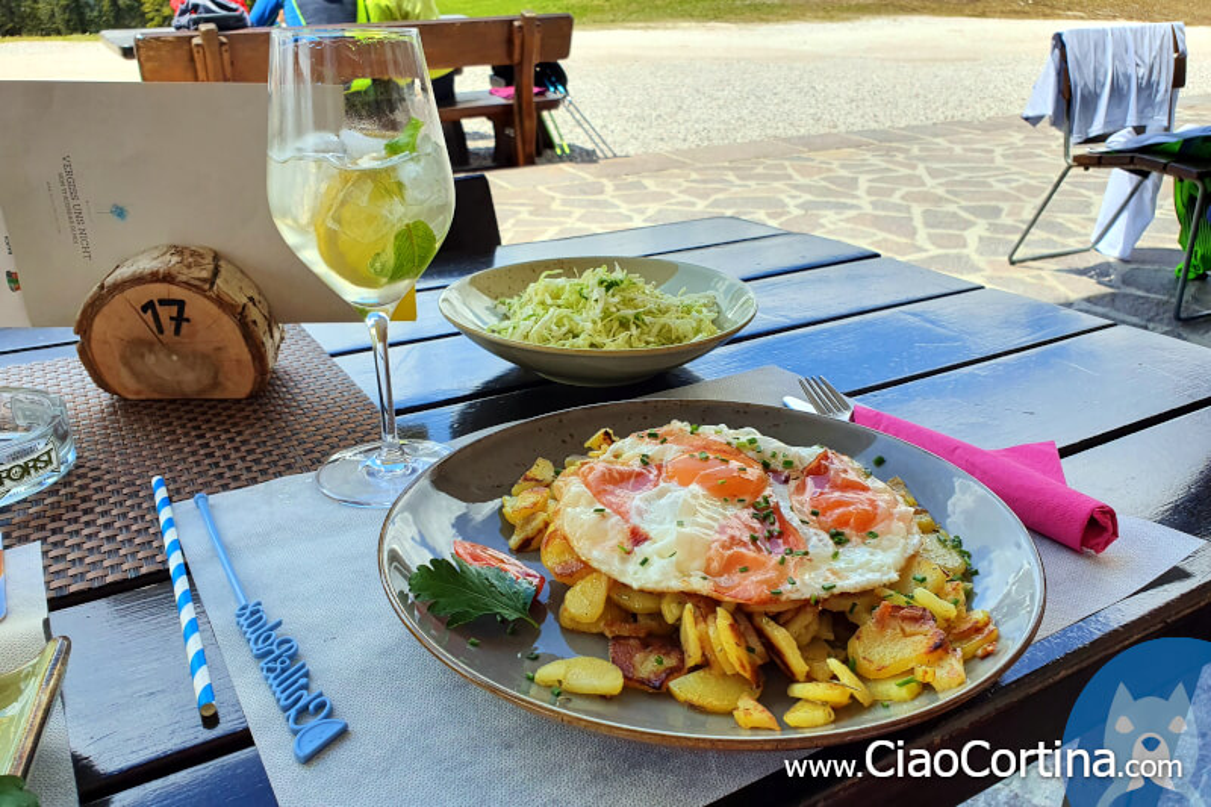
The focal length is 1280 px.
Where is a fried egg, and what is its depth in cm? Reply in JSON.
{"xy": [733, 518], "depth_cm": 49.2}
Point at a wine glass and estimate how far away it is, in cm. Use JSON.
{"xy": [362, 203], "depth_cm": 58.7}
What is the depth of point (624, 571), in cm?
47.3
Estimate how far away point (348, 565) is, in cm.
54.5
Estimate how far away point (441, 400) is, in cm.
72.6
